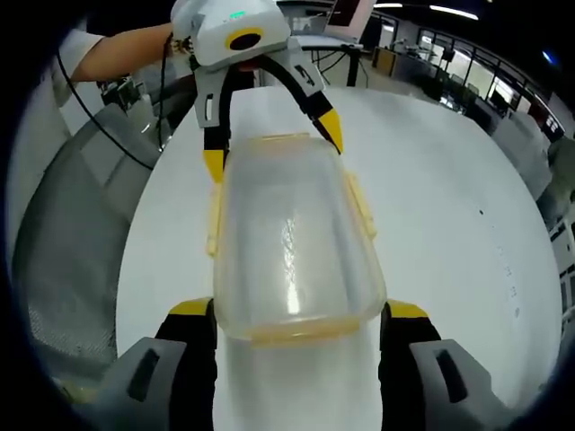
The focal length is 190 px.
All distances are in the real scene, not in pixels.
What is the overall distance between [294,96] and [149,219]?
248 millimetres

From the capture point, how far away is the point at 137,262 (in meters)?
0.180

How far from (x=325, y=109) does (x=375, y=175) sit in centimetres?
13.7

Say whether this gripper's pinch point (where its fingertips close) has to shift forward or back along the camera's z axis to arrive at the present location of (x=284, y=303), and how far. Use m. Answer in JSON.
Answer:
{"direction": "back", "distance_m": 0.034}

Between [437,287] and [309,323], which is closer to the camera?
[309,323]

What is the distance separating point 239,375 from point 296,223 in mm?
153

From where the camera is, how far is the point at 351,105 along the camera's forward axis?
0.396 meters

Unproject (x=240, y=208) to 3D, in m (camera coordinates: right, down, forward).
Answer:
(-0.038, -0.006, 0.127)

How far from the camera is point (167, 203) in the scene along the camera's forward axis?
23.1cm

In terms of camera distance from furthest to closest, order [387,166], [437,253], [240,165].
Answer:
[387,166] > [437,253] > [240,165]

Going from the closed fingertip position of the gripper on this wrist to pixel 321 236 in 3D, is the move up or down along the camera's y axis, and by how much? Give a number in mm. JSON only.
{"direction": "up", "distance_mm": 44}

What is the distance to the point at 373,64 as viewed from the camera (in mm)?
3705

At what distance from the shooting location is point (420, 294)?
164 millimetres

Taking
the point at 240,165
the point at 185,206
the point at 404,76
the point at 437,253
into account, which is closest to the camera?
the point at 240,165

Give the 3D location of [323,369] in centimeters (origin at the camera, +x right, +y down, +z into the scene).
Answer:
(2.6, 13.7, 13.1)

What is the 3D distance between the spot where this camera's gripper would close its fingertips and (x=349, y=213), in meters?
0.065

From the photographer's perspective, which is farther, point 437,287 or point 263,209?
point 437,287

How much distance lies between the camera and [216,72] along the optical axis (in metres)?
0.125

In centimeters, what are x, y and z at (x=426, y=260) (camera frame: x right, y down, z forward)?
(15.7, 5.1, 18.5)

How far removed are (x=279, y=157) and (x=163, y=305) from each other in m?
0.198

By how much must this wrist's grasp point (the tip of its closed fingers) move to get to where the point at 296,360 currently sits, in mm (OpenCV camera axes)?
(-10, 73, 9)

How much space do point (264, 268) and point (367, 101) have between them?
20.15 inches

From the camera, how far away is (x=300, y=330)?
9.0cm

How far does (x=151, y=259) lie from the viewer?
185 mm

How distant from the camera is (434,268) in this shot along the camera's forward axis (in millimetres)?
180

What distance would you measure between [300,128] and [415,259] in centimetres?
28.2
